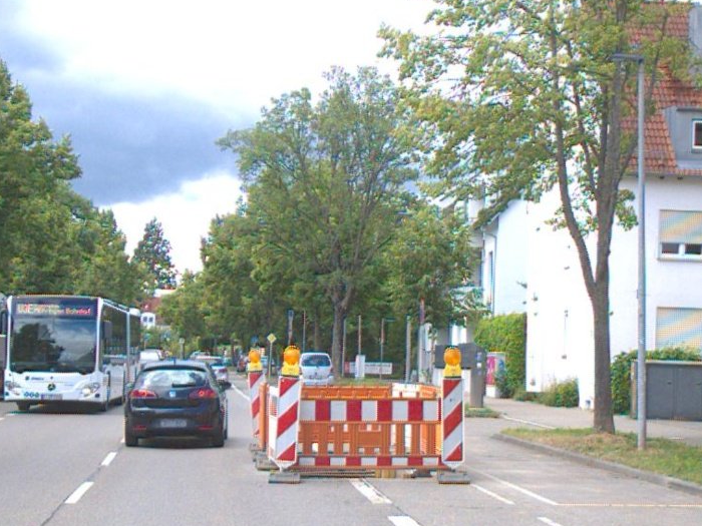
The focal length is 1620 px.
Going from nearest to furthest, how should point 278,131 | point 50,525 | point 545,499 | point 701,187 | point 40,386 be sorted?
point 50,525 < point 545,499 < point 40,386 < point 701,187 < point 278,131

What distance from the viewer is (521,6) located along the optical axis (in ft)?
91.4

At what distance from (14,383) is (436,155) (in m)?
25.8

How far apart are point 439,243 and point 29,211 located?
56.4 feet

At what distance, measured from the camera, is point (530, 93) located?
2896cm

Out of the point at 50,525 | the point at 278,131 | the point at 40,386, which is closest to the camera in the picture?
the point at 50,525

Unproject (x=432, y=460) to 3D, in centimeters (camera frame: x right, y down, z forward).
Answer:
(106, 245, 2098)

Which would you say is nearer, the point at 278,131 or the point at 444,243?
the point at 444,243

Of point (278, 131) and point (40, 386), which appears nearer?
point (40, 386)

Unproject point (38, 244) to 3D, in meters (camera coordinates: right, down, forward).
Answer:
(-12.17, -0.66, 62.78)

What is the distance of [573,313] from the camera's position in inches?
2005

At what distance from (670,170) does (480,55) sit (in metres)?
21.4

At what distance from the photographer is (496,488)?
19772mm

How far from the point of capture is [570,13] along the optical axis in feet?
101

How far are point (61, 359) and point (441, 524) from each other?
1104 inches

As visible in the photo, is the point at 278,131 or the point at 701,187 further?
the point at 278,131

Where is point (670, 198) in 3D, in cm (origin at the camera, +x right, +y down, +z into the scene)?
(924, -175, 4743)

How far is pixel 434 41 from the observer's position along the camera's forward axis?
2891 centimetres

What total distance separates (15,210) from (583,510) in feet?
151

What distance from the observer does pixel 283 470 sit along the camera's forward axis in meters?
22.5

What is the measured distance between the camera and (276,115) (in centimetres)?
7944

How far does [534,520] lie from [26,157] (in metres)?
47.0

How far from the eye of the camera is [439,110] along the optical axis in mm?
26848
